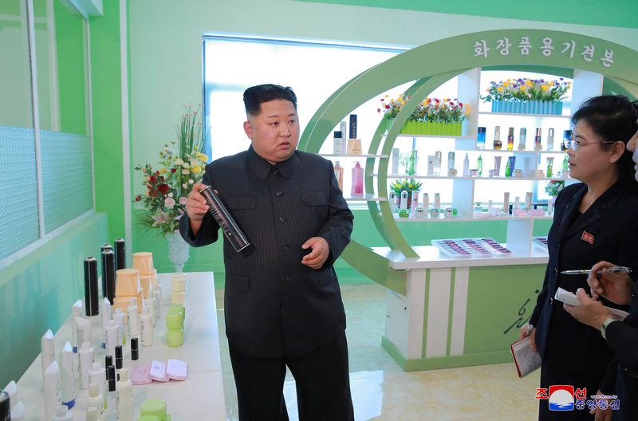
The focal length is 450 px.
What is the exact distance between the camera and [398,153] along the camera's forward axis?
370 cm

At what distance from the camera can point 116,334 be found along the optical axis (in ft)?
5.28

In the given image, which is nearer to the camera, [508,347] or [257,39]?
[508,347]

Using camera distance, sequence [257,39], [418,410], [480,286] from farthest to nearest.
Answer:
[257,39] → [480,286] → [418,410]

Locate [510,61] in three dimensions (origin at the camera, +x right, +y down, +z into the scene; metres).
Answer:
(1.42, -1.11, 3.35)

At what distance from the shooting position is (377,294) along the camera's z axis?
529 cm

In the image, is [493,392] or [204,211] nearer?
[204,211]

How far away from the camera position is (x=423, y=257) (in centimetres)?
346

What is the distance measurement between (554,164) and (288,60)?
404 cm

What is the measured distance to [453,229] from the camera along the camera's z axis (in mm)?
5867

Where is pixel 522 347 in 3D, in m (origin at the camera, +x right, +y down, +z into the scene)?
(0.87, 0.58, 1.92)

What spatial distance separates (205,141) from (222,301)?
1.82 metres

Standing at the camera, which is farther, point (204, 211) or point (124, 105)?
point (124, 105)

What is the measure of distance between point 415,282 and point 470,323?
571 mm

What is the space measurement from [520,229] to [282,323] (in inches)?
108

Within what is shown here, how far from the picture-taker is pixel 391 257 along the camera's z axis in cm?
335

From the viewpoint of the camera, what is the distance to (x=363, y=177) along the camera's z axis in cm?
348

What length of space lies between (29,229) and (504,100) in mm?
3482

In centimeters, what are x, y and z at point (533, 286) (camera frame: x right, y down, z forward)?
(169, 60, 357)

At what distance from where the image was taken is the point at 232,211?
5.90ft

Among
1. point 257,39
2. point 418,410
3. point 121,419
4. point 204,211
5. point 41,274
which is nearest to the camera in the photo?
point 121,419

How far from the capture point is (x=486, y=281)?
3457mm

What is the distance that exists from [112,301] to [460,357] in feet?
8.33
